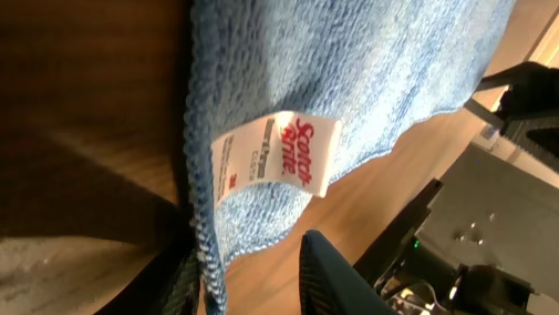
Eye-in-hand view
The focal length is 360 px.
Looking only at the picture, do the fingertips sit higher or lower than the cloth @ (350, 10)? Lower
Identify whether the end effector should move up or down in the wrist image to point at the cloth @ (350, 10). up
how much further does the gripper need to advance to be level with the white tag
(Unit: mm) 12
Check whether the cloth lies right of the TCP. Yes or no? Yes
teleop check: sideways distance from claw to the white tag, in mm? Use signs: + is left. -10
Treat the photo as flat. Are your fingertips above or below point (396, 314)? Above
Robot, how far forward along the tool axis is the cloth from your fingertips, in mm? 21
